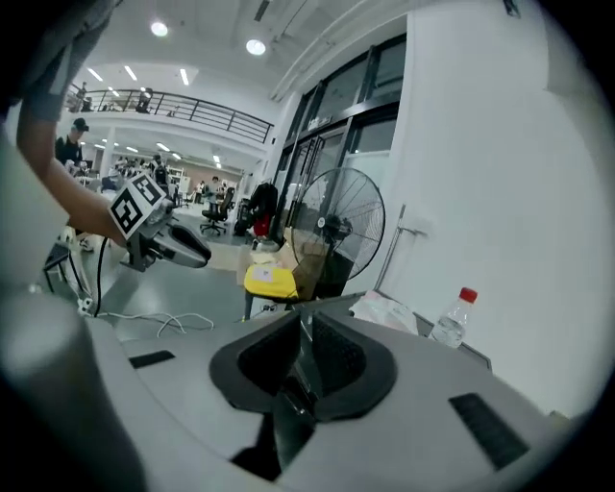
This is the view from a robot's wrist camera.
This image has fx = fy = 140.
How far back from the lens is pixel [213, 215]?
[A] 4.6 m [B] 6.9 m [C] 3.1 m [D] 2.1 m

[C] 3.1 m

Estimate the camera's range to pixel [390, 285].
[A] 0.3 m [B] 0.5 m [C] 0.8 m [D] 0.2 m

[C] 0.8 m

From the camera's viewpoint, is pixel [194, 299] closer in than pixel [332, 139]?
[A] No [B] Yes

[B] Yes

Does pixel [204, 315] sit beyond the 2.3 m mark from the camera?
[A] Yes [B] No

[B] No

What's the z-distance of pixel [278, 153] from the camera?
[A] 0.4 m [B] 0.8 m [C] 1.8 m [D] 3.8 m

[D] 3.8 m

What distance is pixel [262, 235] from the camera at?
[A] 5.1 m [B] 8.0 m [C] 2.1 m [D] 3.2 m

[D] 3.2 m

Estimate the distance that separates pixel [332, 139] and pixel [278, 153].
[A] 2.3 m [B] 1.3 m

[A] 2.3 m

